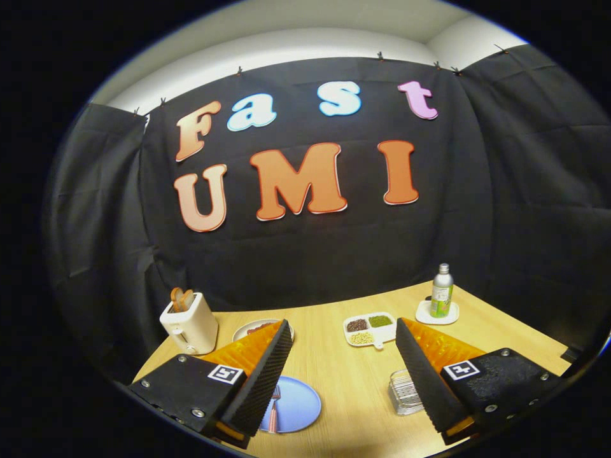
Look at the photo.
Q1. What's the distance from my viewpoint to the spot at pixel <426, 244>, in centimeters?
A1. Roughly 80.1cm from the viewpoint.

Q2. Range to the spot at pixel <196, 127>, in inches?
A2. Roughly 32.4in from the viewpoint.

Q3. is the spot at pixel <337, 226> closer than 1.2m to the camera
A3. Yep.

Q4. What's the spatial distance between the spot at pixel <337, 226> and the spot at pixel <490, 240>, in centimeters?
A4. Around 80.7cm.

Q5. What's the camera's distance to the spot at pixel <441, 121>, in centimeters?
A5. Depth: 72.6cm.

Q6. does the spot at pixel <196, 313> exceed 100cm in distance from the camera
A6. Nope.

